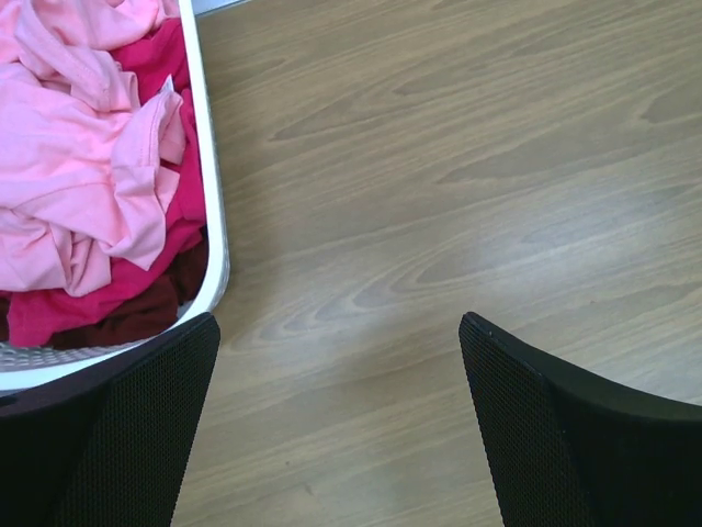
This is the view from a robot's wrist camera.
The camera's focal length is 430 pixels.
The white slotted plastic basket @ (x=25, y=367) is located 0.276m from the end effector's fingertips.
